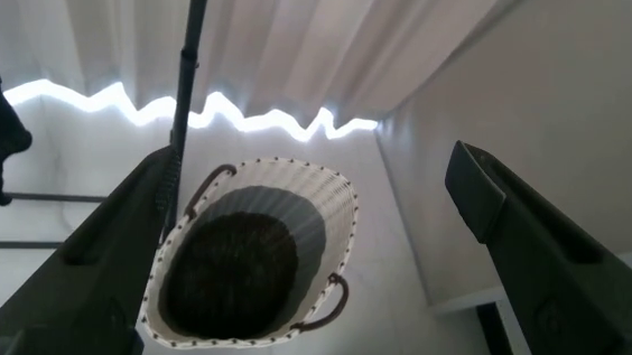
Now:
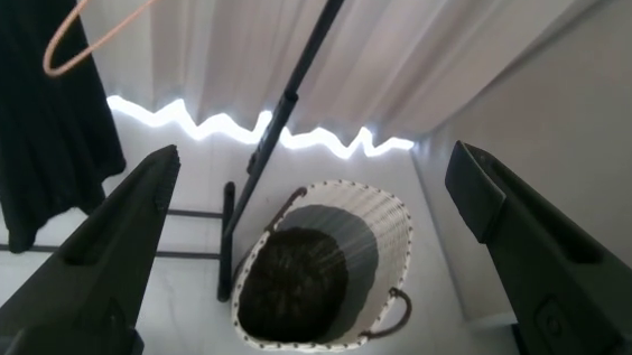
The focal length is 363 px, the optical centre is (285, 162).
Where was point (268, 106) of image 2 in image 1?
[216, 88]
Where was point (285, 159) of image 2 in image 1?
[237, 143]
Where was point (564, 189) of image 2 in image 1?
[524, 163]
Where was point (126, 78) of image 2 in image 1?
[50, 60]
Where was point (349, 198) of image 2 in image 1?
[291, 178]
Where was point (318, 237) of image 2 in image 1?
[268, 222]
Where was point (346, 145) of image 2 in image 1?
[305, 126]
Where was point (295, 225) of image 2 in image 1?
[238, 210]
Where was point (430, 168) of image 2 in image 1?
[394, 148]
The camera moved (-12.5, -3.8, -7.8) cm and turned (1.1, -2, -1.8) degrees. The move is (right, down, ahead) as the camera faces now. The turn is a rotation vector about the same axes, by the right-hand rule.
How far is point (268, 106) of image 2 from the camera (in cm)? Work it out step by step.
Same point in image 1: (216, 88)
Lens distortion: small
Corrected for the turn = (216, 88) rotated by (-1.1, 2, 1.8) degrees = (231, 94)
Disparity in x = 231 - 268 = -37 px
Pixels from centre = 231 - 285 = -54 px
Depth = (focal length * move right - pixels from centre * move ahead) / disparity = (363 * (-12.5) - (-54) * (-7.8)) / (-37) = (-4537.5 - 421.2) / (-37) = -4958.7 / (-37) = 134.0 cm
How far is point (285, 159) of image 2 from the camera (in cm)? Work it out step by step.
Same point in image 1: (237, 143)
Lens distortion: small
Corrected for the turn = (237, 143) rotated by (-1.1, 2, 1.8) degrees = (250, 149)
Disparity in x = 250 - 285 = -35 px
Pixels from centre = 250 - 285 = -35 px
Depth = (focal length * move right - pixels from centre * move ahead) / disparity = (363 * (-12.5) - (-35) * (-7.8)) / (-35) = (-4537.5 - 273) / (-35) = -4810.5 / (-35) = 137.4 cm
